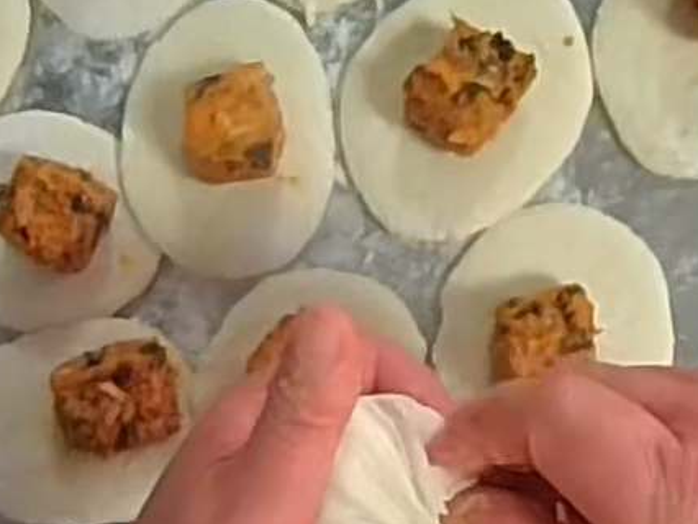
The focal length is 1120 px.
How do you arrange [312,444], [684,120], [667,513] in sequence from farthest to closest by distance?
[684,120] > [312,444] > [667,513]

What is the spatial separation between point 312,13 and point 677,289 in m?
0.175

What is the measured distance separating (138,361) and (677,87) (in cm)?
22.4

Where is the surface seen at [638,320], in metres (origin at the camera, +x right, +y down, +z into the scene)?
(0.107, 0.022, 0.414)

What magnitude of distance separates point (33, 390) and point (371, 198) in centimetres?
15.3

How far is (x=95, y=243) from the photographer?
0.424 metres

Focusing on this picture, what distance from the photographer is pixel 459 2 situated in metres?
0.428

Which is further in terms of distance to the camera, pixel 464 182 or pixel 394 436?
pixel 464 182

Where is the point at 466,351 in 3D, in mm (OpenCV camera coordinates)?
(44, 33, 415)

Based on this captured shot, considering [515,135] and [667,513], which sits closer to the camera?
[667,513]

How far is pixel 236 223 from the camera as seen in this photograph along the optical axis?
43.4cm

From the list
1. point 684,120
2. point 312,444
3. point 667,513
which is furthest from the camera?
point 684,120

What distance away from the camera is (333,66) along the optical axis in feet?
1.446

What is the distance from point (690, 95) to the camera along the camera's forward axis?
41.6 cm

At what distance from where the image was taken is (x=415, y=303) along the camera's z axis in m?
0.429

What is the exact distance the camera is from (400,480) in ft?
0.846

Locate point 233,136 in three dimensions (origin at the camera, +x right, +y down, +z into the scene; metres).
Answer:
(-0.042, -0.045, 0.404)

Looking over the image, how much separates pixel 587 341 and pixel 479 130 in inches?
3.30

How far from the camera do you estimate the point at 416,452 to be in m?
0.262

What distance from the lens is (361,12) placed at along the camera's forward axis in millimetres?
444

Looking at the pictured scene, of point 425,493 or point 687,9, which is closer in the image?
point 425,493

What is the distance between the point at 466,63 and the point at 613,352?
11.9 cm

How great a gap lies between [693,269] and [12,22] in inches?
11.32
